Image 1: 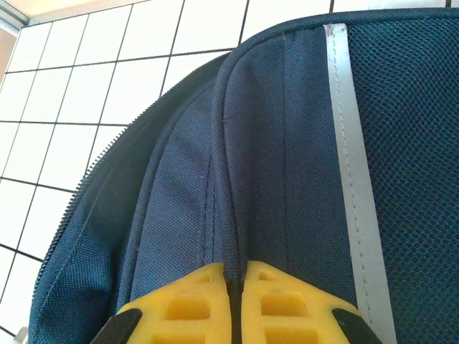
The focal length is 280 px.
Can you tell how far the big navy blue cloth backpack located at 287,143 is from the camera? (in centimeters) About 12.7 cm
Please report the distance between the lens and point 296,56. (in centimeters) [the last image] About 13.6 cm
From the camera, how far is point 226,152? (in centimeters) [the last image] About 10.3 cm
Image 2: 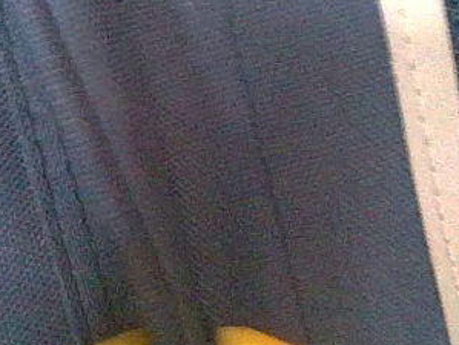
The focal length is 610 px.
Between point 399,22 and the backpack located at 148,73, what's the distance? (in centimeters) About 4.0 cm
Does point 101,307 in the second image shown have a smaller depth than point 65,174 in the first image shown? Yes
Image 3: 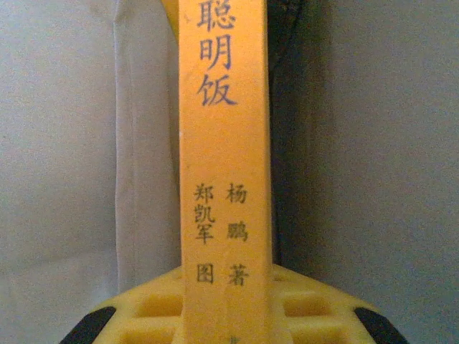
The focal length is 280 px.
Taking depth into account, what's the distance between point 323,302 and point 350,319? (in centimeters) About 1.0 cm
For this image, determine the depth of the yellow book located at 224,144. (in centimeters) About 5.0 cm
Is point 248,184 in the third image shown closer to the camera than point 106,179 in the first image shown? Yes
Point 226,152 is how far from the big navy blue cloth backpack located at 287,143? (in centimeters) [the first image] About 3.7 cm
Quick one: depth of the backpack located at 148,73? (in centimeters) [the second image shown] About 9.5 cm
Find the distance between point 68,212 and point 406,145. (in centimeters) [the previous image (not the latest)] About 5.4 cm
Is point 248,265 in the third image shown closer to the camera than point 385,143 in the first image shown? Yes
